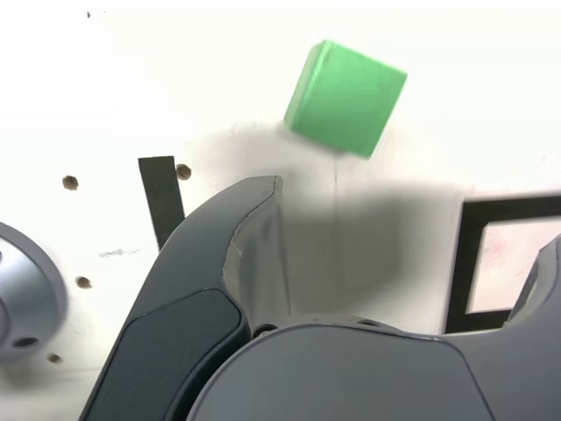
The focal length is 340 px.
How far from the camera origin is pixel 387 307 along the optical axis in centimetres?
24.0

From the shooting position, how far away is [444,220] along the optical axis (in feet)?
0.710

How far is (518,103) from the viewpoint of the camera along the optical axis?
0.628ft

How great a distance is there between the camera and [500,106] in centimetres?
19.2

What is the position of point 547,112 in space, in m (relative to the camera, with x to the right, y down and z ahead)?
(0.155, -0.056, 0.195)

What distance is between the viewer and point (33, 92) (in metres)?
0.174

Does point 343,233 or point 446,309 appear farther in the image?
point 446,309

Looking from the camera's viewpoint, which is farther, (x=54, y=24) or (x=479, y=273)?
(x=479, y=273)

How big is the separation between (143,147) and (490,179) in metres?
0.206

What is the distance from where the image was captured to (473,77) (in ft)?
0.606

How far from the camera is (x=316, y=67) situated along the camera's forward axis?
14.1cm

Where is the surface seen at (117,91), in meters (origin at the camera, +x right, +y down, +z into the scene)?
(-0.083, -0.062, 0.176)

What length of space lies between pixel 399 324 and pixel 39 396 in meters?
0.268

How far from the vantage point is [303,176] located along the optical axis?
200 mm

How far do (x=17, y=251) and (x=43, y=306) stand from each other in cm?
3.8

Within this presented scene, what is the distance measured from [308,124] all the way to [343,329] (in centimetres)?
10.7
